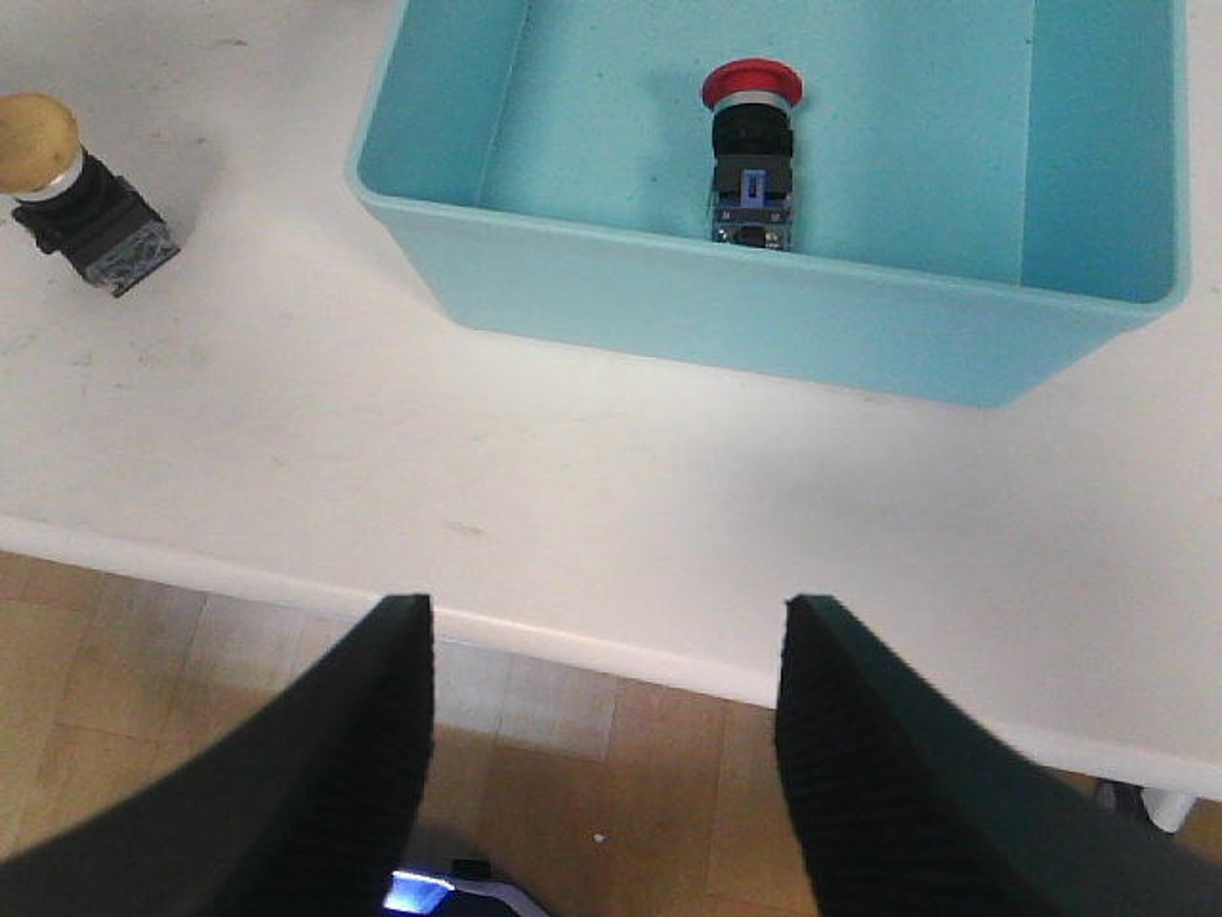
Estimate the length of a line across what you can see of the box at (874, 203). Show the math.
Physical size ~ 23.2 cm
Edge pixels: (365, 203), (1184, 203)
Size in pixels = 1184 - 365 = 819 px
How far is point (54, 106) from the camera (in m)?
0.313
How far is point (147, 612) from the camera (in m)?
1.039
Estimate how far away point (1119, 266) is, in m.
0.291
